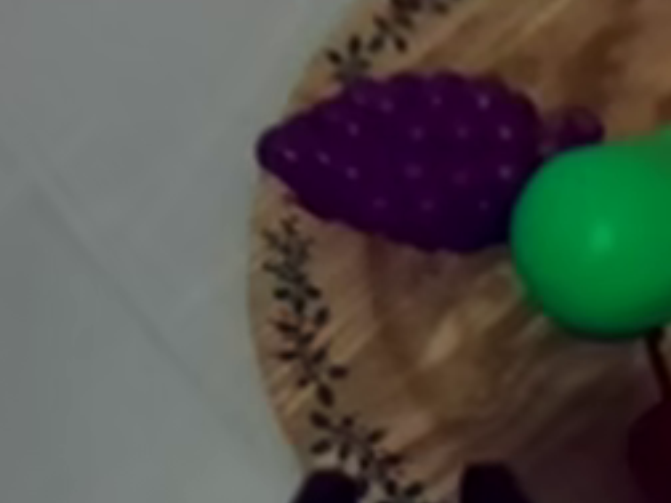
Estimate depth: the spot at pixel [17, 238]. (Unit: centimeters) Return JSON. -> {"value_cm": 47}
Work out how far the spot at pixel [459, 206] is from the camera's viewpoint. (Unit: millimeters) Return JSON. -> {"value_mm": 346}
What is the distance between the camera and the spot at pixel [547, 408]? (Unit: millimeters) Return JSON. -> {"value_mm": 351}
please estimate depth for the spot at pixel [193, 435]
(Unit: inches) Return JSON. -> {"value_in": 16}
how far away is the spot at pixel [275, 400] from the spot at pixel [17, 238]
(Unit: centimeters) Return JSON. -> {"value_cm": 16}
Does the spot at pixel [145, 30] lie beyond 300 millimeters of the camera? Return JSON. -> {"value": true}
